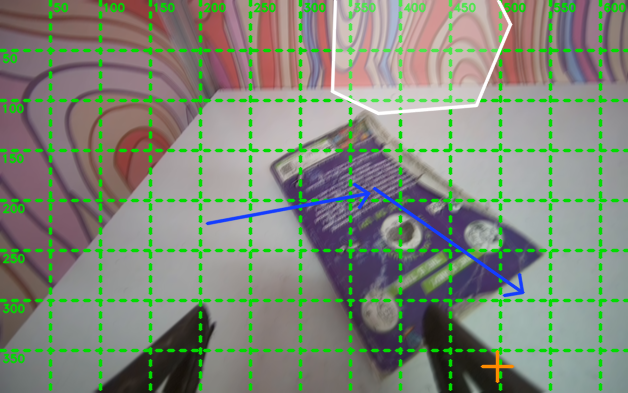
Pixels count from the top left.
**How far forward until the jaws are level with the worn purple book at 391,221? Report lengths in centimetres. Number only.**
8.6

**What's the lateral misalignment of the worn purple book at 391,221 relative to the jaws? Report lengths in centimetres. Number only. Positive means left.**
-6.2

